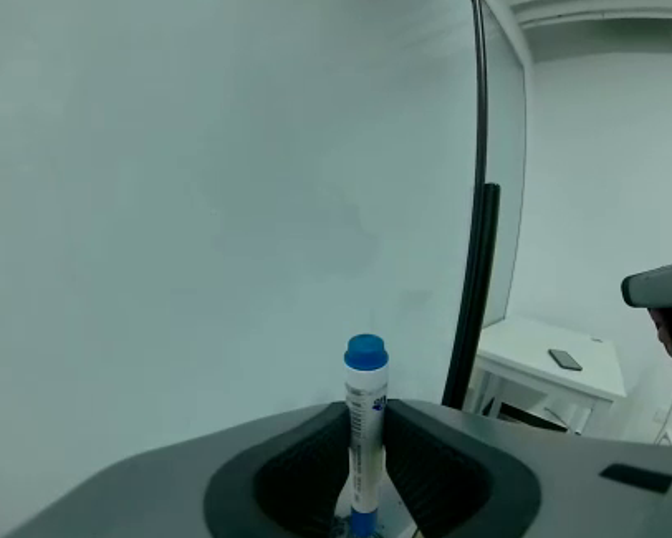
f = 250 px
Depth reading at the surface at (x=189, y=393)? Close to 8.7 centimeters.
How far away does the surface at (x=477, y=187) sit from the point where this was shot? I'd estimate 21.7 centimeters.
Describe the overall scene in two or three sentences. A dark gripper holds a white marker with a blue cap upright in front of a large, pale, smooth panel with a dark edge. To the right, a white table with a dark, flat object on it stands near a plain white wall.
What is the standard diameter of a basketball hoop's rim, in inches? 18 inches
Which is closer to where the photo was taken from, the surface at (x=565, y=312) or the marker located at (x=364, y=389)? It's the marker located at (x=364, y=389).
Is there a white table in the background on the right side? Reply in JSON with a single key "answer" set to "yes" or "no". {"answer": "yes"}
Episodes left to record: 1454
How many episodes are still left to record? 1454 episodes
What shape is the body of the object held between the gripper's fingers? It is a long, slim cylinder.
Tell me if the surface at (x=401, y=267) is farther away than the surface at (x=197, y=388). yes
